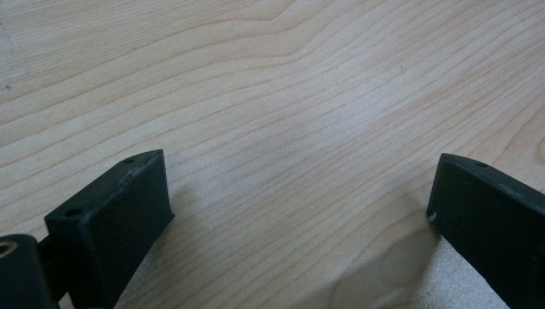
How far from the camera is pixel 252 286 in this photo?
0.088 meters

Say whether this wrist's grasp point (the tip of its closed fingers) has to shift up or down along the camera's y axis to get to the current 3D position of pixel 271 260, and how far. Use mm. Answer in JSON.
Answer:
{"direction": "down", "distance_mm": 27}

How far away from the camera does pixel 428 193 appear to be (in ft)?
0.334

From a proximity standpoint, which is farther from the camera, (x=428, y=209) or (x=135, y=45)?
(x=135, y=45)

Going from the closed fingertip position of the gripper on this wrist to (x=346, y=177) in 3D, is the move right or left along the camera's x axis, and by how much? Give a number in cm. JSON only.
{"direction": "right", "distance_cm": 1.8}

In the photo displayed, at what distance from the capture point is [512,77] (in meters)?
0.125

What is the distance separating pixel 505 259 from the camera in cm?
6.3

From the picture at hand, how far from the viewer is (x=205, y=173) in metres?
0.104

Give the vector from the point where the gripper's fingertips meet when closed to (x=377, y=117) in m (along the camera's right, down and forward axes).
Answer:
(0.034, -0.023, 0.002)

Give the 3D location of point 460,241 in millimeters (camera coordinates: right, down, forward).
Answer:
(52, 24, 76)

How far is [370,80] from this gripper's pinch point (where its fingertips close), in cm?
5.4

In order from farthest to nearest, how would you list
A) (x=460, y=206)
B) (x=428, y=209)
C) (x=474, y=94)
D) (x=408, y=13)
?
(x=408, y=13)
(x=474, y=94)
(x=428, y=209)
(x=460, y=206)

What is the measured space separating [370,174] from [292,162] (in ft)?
0.097

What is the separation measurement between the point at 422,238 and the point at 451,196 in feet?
0.078

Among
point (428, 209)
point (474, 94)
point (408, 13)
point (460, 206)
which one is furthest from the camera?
point (408, 13)

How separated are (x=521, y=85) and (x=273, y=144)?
115 millimetres

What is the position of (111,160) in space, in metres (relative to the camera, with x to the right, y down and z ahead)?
(-0.061, 0.002, 0.105)

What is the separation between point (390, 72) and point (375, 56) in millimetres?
11

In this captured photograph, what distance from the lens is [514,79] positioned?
12.5 centimetres

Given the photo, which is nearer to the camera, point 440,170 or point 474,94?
point 440,170

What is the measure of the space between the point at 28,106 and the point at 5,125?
11mm

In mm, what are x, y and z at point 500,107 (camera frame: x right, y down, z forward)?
(98, -20, 118)

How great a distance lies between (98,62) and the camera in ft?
0.412

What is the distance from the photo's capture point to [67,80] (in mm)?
121

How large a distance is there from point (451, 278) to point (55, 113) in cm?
16.0

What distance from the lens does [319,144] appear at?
0.359 feet

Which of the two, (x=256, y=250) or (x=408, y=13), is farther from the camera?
(x=408, y=13)
